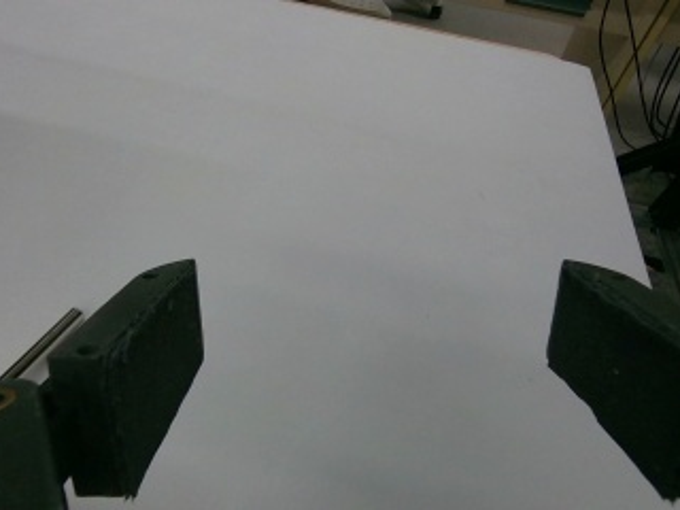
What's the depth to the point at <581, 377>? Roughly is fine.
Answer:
~86 millimeters
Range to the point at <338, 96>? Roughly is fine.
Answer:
~305 millimeters
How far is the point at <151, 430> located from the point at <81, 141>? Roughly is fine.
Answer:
~222 millimeters
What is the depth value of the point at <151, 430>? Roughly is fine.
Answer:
~73 millimeters
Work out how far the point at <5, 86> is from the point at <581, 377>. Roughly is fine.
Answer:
~330 millimeters
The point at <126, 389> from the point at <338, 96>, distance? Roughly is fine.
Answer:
~271 millimeters
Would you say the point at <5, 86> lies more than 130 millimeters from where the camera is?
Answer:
Yes
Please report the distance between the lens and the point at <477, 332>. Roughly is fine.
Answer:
~192 millimeters
